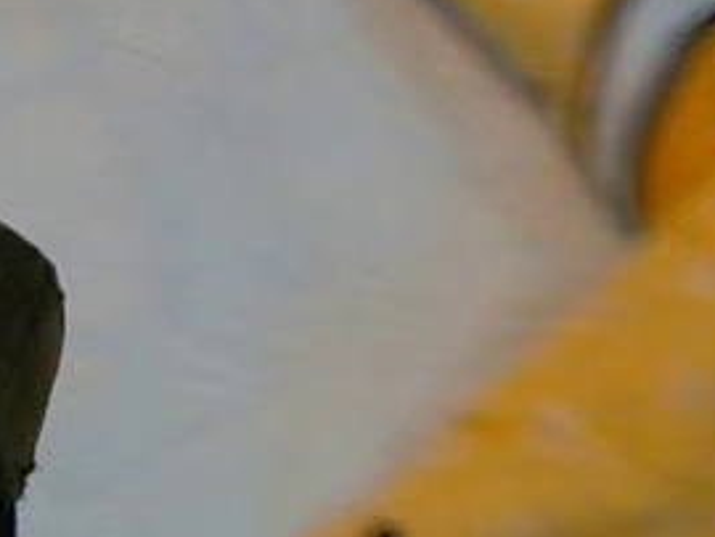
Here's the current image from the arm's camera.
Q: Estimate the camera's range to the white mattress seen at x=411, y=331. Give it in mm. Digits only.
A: 262
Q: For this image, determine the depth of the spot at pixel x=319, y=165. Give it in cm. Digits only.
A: 29.5
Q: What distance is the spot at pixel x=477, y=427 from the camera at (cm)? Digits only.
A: 21.7
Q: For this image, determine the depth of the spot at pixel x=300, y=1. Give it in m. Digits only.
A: 0.335
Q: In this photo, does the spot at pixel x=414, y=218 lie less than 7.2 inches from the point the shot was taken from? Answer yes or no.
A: no
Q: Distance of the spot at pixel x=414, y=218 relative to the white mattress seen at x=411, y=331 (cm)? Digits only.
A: 3.6
